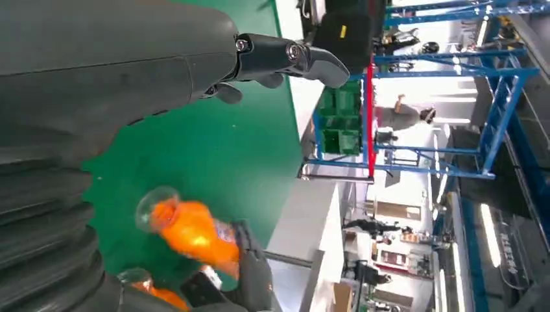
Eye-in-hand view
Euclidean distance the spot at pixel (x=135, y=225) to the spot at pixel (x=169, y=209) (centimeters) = 5.1
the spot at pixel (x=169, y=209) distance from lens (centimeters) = 39.4
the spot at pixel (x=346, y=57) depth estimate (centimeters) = 102.7
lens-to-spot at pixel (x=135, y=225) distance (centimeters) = 38.7
